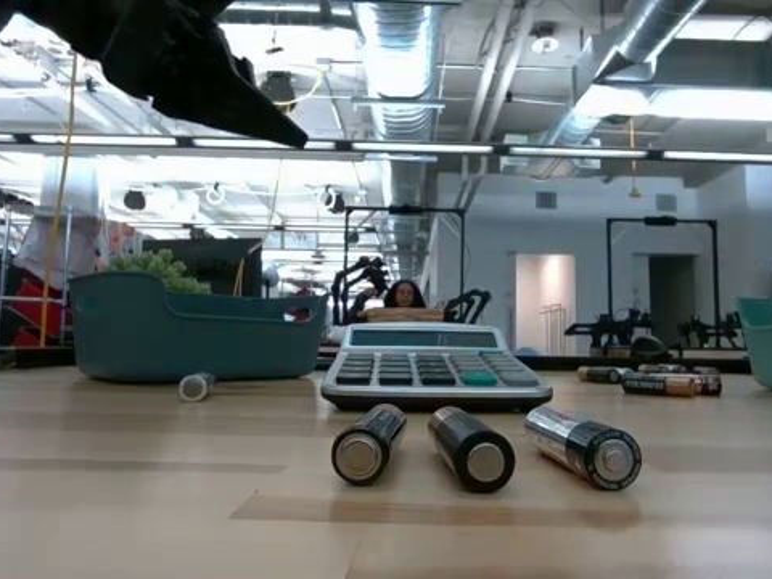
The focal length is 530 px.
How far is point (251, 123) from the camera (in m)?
0.343
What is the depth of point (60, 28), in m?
0.331
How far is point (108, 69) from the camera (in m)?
0.271
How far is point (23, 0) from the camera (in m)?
0.323
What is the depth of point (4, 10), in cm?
34.1
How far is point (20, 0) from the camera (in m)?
0.324
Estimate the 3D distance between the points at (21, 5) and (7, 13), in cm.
3.0
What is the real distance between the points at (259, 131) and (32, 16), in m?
0.157
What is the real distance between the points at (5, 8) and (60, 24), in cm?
5.0
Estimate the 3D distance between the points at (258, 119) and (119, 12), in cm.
9.4
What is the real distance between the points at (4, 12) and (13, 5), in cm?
1.8
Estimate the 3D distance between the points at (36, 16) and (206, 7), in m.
0.103
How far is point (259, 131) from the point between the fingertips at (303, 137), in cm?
3.7
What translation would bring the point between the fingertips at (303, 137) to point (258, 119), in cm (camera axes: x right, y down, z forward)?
-2.2, -0.2, -3.3
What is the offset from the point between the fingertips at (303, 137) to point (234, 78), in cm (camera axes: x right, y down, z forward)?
-3.3, -2.4, -4.6
